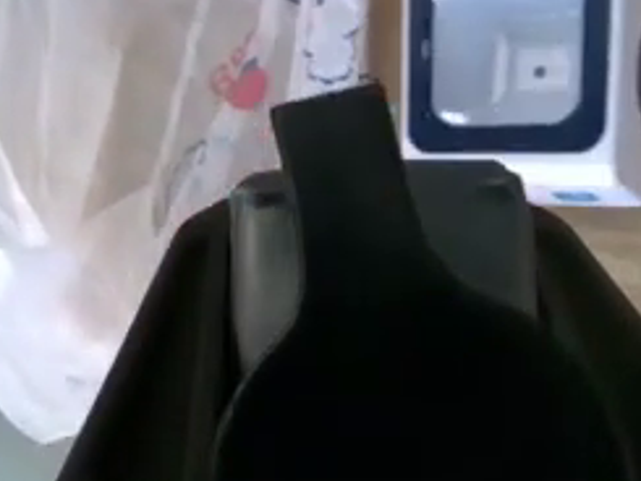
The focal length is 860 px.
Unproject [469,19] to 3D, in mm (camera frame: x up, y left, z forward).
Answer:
(89, -60, 352)

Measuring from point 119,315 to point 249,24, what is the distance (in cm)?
18.4

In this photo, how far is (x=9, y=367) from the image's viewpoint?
43.9 cm

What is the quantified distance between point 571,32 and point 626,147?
0.049m

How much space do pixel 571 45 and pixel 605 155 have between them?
4.4 cm

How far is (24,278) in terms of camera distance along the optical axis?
44.6cm

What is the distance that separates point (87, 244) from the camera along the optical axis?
1.703 feet

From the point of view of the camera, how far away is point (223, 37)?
0.510m

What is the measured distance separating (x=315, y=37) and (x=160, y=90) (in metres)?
0.165

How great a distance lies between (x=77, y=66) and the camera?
0.519 meters

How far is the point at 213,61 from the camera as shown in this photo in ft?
1.680

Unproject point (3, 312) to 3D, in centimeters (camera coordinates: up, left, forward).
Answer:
(-3.8, 16.4, 43.8)

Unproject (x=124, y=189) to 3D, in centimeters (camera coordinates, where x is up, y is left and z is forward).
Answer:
(3.1, 12.2, 53.1)

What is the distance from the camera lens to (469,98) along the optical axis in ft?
1.148

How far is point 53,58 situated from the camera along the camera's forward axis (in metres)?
0.509

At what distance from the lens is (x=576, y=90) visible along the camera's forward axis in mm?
330
